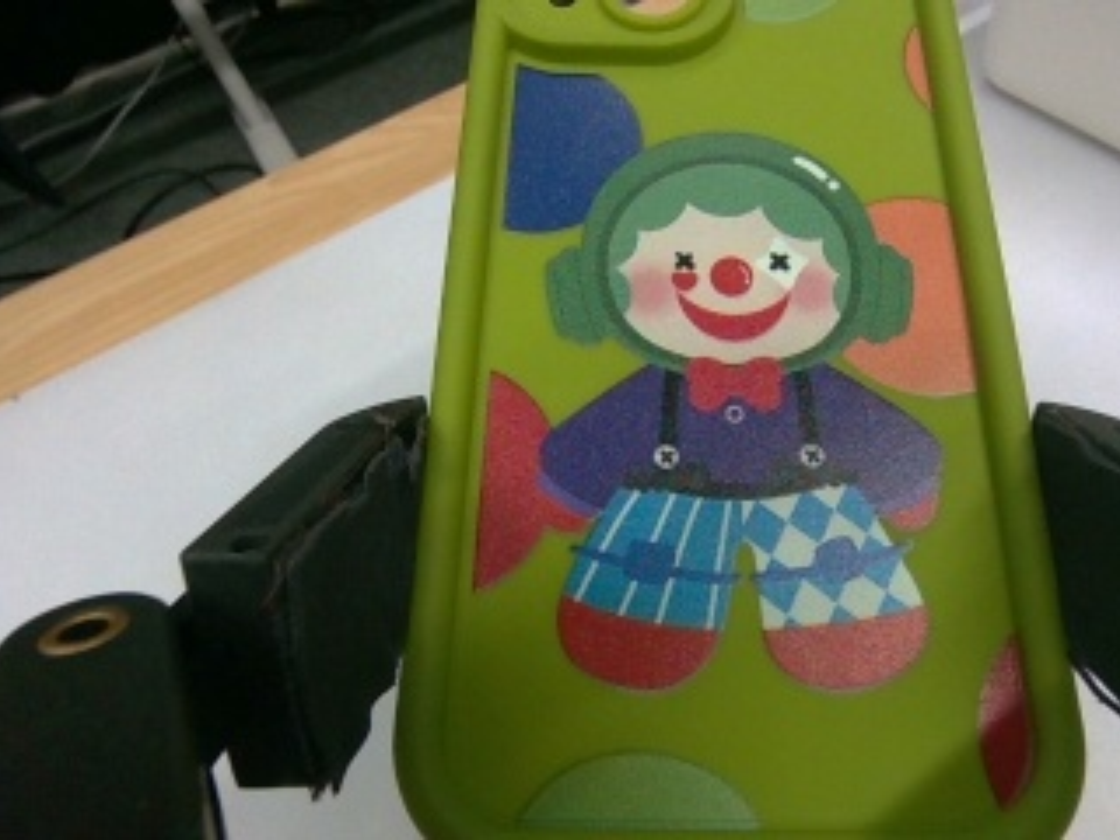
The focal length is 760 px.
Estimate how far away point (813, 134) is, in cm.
10.2
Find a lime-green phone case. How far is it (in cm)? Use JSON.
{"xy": [733, 638], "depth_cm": 8.1}
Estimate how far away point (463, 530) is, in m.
0.084
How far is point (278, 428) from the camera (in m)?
0.249
